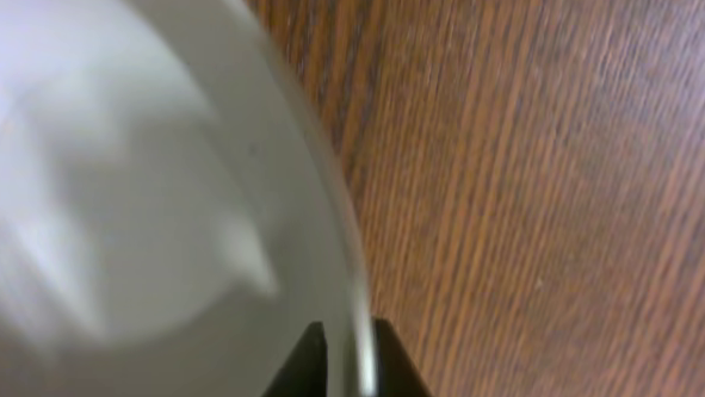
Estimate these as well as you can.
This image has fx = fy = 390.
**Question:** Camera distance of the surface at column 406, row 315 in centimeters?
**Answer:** 10.5

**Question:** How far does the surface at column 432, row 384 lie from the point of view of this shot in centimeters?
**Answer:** 10.8

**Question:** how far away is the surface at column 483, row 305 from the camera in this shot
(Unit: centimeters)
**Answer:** 10.0

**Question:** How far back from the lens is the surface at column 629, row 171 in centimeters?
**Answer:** 8.5

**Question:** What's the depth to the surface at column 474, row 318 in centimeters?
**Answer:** 10.1

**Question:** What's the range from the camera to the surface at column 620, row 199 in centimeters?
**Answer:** 8.7

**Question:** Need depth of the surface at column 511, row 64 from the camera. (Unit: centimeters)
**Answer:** 8.6

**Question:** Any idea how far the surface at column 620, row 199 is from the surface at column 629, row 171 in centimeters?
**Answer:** 0.6

